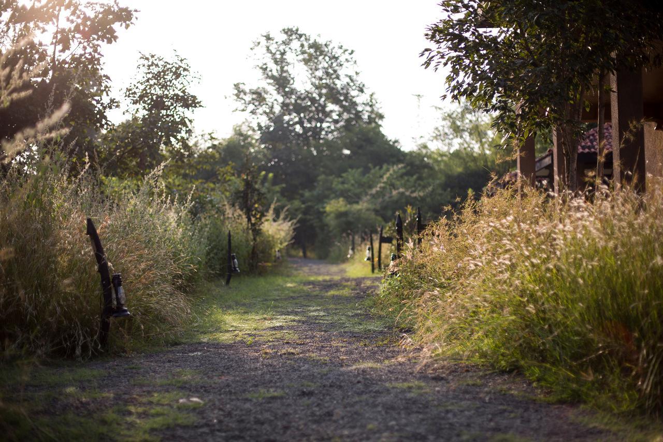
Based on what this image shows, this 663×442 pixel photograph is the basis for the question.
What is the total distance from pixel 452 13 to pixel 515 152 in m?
1.90

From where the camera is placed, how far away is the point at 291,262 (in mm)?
26141

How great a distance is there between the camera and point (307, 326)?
6930mm

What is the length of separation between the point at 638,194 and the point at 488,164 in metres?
25.3

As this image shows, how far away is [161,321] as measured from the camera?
6160 millimetres

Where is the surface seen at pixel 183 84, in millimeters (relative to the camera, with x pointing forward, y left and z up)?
(13398, 3216, 2969)

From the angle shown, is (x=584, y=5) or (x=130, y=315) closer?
(x=130, y=315)

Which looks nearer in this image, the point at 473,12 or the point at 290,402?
the point at 290,402

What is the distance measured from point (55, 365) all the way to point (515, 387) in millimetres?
3356

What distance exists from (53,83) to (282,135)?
3750 centimetres

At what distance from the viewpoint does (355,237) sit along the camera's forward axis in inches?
1038

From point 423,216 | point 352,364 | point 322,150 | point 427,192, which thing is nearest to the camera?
point 352,364

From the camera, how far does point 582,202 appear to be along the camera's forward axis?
417 cm

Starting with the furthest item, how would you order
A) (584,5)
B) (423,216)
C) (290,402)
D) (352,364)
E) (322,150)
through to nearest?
(322,150)
(423,216)
(584,5)
(352,364)
(290,402)

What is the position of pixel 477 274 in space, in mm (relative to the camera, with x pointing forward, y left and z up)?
(5242, -1236, -455)

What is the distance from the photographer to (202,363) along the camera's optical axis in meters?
4.95

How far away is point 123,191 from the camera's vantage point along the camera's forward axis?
9148mm

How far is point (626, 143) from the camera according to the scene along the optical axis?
751 centimetres

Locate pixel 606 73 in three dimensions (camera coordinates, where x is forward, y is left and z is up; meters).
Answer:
(7.75, -3.44, 1.85)

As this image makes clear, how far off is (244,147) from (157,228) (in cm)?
3680

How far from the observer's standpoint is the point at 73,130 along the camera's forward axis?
10062mm

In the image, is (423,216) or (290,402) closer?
(290,402)

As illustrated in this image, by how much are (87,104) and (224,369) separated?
707 cm
